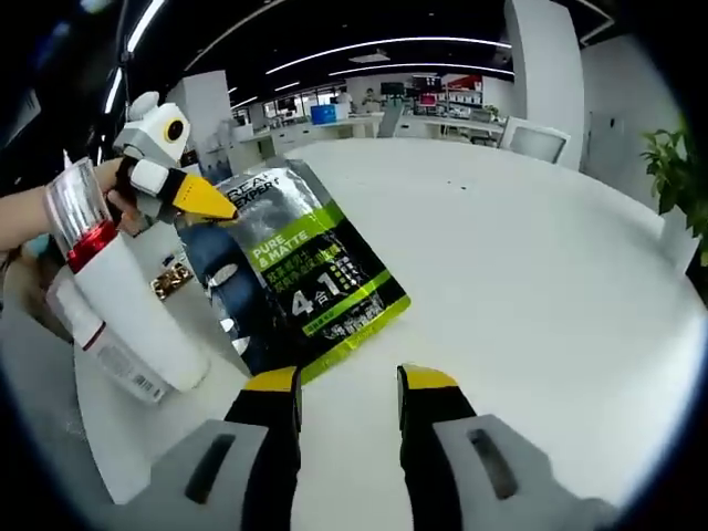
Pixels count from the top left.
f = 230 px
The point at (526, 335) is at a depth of 5.2in.
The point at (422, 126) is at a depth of 70.8in.
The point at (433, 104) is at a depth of 136.6in.
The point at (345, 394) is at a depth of 4.9in.
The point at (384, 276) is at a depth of 6.1in.
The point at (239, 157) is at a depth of 116.0in.
